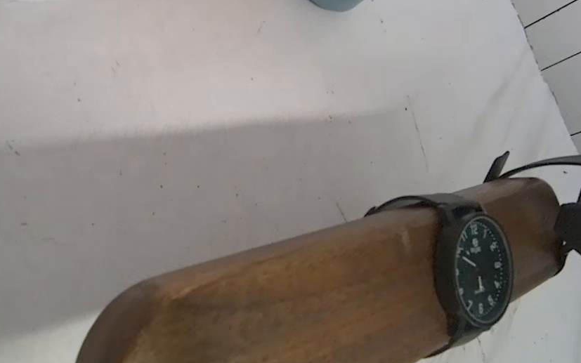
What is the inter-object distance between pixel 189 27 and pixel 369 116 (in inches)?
5.62

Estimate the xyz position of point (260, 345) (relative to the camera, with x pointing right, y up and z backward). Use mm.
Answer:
(-9, -40, -128)

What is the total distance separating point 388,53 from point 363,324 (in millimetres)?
261

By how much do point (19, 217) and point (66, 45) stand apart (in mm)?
78

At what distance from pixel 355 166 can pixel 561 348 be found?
234 millimetres

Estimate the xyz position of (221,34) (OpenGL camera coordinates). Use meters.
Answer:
(-0.040, 0.080, -0.266)

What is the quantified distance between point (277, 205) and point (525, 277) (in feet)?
0.378

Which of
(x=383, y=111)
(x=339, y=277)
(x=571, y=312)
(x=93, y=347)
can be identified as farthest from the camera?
(x=571, y=312)

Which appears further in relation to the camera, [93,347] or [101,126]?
[101,126]

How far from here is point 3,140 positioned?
171 millimetres

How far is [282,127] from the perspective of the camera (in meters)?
0.279

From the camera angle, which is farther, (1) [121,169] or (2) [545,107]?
(2) [545,107]

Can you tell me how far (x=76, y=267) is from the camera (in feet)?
0.589

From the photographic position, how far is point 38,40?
0.191 metres

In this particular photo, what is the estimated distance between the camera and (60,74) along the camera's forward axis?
0.638 feet

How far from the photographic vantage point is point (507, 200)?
0.769 ft

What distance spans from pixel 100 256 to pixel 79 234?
0.012m

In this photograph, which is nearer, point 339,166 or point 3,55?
point 3,55

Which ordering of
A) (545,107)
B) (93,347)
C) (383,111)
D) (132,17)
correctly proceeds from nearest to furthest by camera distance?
(93,347) → (132,17) → (383,111) → (545,107)

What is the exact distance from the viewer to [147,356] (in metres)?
0.105

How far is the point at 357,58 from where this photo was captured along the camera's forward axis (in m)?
0.348

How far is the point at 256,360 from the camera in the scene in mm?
127

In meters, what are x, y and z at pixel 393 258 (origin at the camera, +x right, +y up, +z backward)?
(0.033, -0.024, -0.174)
